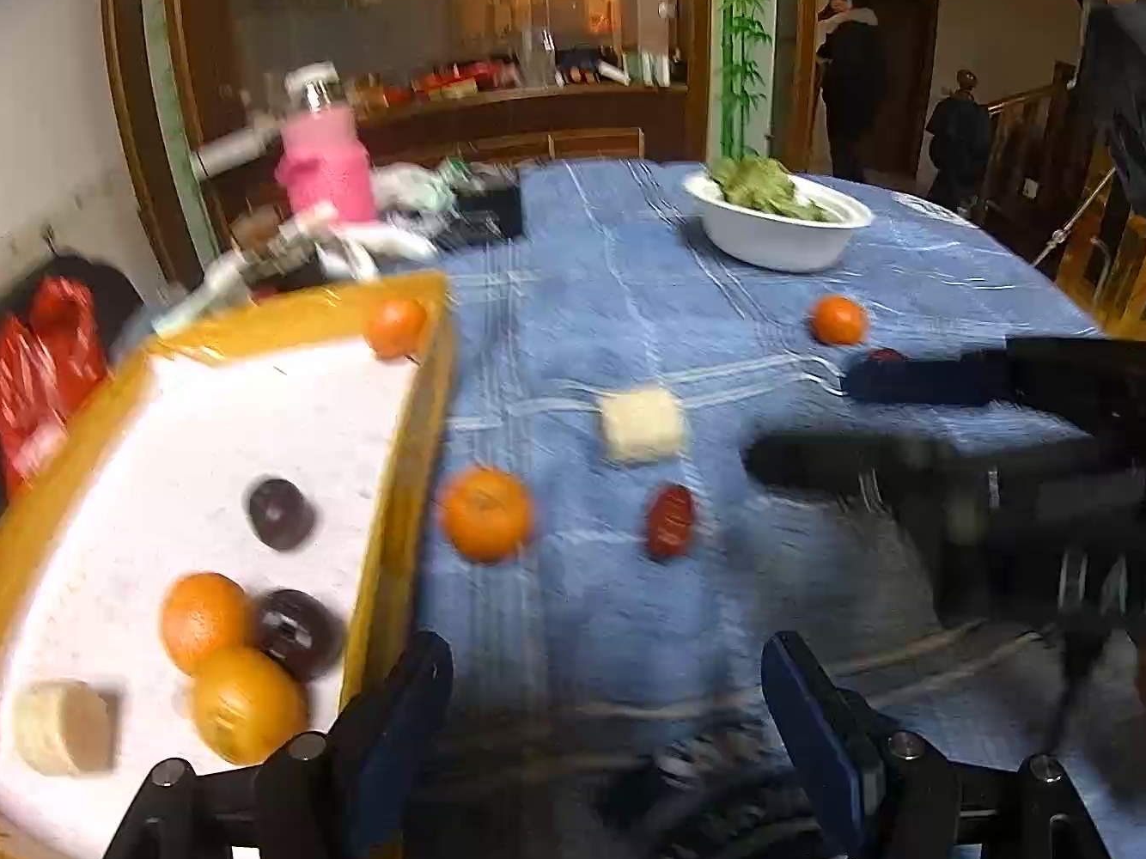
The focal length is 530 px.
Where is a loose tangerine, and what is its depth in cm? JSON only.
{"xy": [487, 512], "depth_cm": 17.1}
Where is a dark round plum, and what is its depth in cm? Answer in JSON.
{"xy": [296, 632], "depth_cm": 13.1}
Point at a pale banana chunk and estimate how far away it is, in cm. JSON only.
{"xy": [642, 424], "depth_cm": 20.4}
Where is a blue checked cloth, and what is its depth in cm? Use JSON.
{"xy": [717, 278], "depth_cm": 34.4}
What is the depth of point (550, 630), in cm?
16.6
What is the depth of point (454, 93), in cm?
89.7
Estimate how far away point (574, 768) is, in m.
0.133
